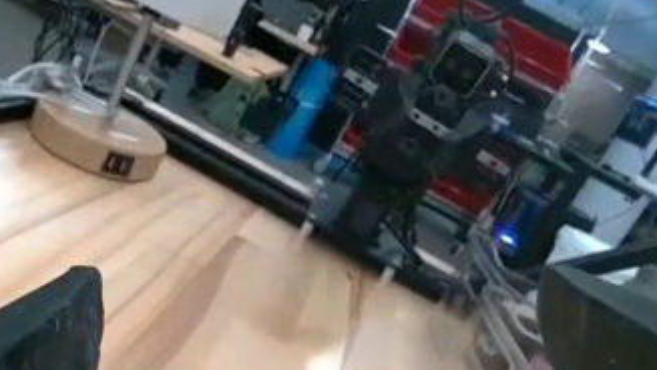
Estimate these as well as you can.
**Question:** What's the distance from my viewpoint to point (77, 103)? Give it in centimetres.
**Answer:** ~67.3 cm

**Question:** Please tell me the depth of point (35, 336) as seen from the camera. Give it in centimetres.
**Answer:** ~7.6 cm

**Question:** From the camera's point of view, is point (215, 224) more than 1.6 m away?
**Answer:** No

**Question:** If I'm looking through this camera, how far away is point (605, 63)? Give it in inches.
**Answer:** ~185.7 in

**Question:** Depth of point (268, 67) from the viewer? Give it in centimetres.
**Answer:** ~259.6 cm

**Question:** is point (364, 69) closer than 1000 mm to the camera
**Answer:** Yes

